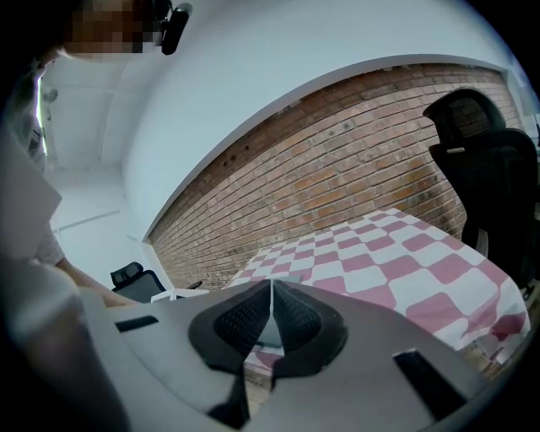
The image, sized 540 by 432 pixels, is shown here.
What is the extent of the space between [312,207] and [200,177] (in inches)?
33.93

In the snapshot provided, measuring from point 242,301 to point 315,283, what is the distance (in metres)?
0.311

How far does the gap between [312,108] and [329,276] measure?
0.752 m

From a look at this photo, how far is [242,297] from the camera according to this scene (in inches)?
2.77

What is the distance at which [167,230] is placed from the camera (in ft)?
4.444

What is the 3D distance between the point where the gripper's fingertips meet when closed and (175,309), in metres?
0.073

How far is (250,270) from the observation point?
1.891 feet

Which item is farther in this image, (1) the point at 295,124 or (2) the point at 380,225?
(1) the point at 295,124

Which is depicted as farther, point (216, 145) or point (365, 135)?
point (216, 145)

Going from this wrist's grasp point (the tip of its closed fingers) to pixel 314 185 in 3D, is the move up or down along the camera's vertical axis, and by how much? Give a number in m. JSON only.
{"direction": "up", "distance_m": 0.212}

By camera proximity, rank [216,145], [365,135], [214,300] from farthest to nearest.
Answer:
[216,145]
[365,135]
[214,300]

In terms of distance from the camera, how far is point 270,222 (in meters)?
0.773

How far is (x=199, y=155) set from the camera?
27.55 inches

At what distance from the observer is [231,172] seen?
2.606ft

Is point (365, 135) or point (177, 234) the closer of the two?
point (365, 135)

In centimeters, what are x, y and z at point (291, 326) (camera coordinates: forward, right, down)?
(7.0, 1.4, 7.4)

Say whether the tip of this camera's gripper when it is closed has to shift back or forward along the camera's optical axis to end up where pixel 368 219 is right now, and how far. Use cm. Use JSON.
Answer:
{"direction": "forward", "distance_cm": 39.3}

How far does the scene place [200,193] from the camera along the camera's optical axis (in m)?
0.953

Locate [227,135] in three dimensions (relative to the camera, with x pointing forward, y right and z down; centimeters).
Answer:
(59.5, -23.3, -43.0)

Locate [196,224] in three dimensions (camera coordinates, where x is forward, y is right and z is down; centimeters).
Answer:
(106.4, -68.3, 7.3)

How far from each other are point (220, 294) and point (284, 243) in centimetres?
68.1

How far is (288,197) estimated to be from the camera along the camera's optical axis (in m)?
0.695

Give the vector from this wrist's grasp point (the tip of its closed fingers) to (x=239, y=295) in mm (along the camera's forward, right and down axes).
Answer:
(-34, -13, -2)

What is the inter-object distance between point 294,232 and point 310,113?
0.655m

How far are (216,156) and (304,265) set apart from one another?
0.793m

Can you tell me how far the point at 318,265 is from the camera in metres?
0.387

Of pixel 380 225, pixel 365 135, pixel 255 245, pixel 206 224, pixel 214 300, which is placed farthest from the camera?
pixel 206 224
